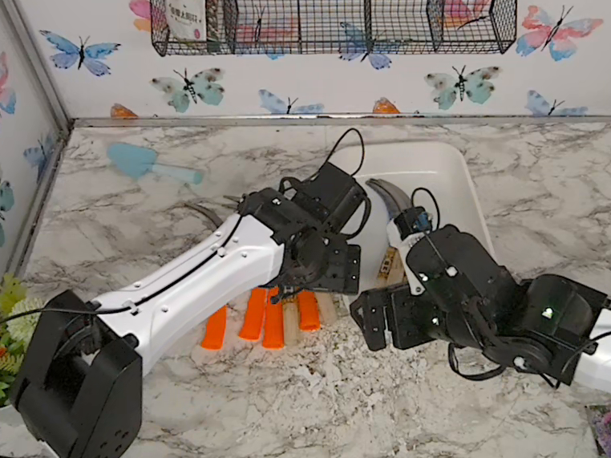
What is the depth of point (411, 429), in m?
0.854
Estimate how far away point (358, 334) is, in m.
0.941
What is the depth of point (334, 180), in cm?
67.9
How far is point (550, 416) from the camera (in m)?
0.864
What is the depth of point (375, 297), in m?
0.660
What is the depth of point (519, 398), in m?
0.883
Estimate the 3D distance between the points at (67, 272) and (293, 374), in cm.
42.2
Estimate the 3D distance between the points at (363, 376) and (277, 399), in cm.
13.1
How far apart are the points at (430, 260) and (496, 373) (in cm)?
14.8
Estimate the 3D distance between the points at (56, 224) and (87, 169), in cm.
12.9
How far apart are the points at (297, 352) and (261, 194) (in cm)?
39.0
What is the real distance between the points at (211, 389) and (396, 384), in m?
0.273
